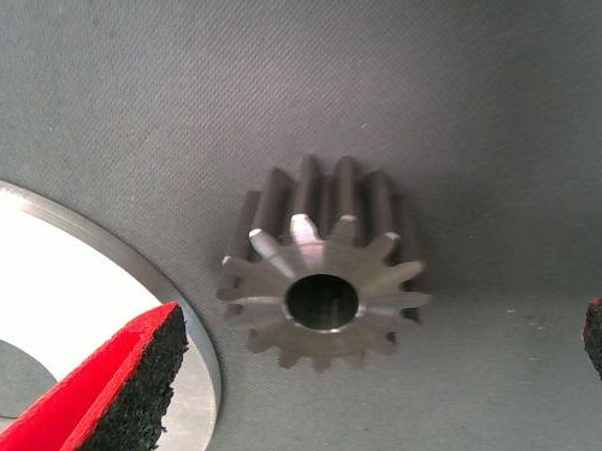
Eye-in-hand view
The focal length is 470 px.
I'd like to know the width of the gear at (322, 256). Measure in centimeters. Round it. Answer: My estimate is 4 centimeters.
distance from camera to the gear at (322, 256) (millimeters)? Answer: 84 millimeters or so.
